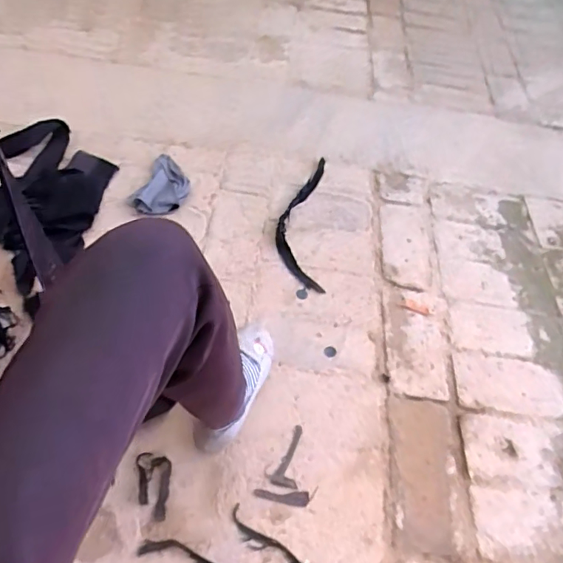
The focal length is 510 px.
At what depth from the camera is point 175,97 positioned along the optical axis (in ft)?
4.366

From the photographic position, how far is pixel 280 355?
887 millimetres

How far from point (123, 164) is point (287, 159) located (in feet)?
1.239

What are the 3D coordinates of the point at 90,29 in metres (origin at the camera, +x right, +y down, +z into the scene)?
(-0.556, -0.734, 1.487)

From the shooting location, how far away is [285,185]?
117.3 cm

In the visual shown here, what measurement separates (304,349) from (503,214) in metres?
0.621

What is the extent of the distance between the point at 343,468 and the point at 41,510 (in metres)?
0.546

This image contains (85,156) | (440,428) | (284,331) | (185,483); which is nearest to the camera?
(185,483)

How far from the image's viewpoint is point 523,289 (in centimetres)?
105.4

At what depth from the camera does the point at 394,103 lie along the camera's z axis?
4.826ft

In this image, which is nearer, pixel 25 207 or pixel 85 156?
pixel 25 207

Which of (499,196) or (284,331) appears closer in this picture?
(284,331)

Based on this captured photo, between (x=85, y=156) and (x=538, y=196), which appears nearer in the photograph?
(x=85, y=156)

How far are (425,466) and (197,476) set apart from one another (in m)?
0.351

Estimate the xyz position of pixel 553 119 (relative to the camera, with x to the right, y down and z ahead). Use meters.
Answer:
(0.782, -0.467, 1.472)

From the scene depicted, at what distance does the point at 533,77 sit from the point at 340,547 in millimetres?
1528

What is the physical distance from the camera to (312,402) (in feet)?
2.758

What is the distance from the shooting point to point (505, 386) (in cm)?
90.5

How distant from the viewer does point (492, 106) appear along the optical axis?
1484 millimetres

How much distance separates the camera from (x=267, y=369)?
84.3cm

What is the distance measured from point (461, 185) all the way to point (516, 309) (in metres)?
0.358

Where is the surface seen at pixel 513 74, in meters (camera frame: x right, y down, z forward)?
(0.730, -0.649, 1.606)

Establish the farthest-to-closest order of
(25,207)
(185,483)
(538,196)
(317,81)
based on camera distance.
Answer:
(317,81)
(538,196)
(185,483)
(25,207)
